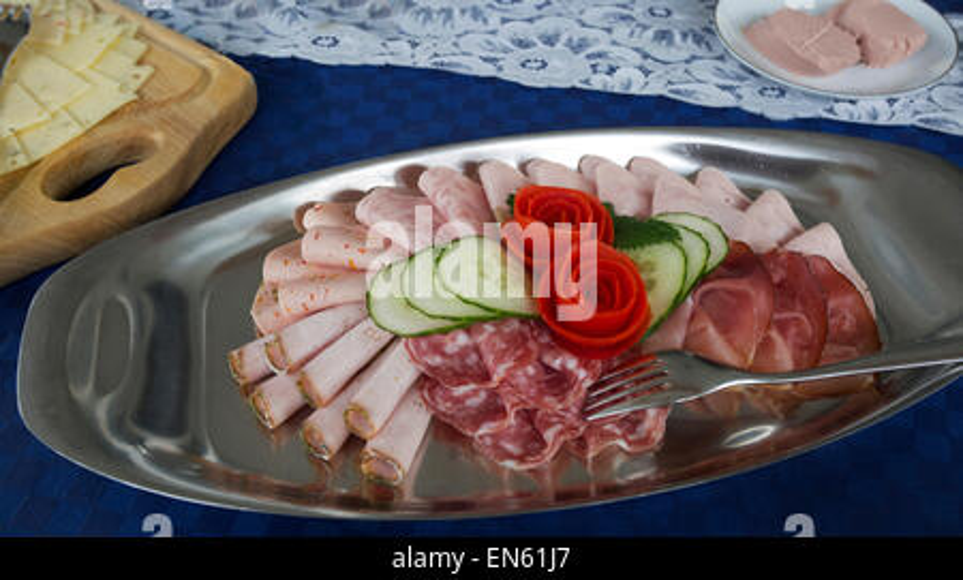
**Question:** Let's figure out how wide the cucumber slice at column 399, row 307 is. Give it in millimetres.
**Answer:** about 39 mm

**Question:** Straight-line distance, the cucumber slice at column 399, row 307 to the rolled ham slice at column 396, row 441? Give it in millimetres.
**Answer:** about 72 mm

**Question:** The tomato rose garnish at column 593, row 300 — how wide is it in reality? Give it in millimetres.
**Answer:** about 53 mm

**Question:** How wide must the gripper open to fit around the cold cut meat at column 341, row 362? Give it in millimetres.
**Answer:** about 21 mm

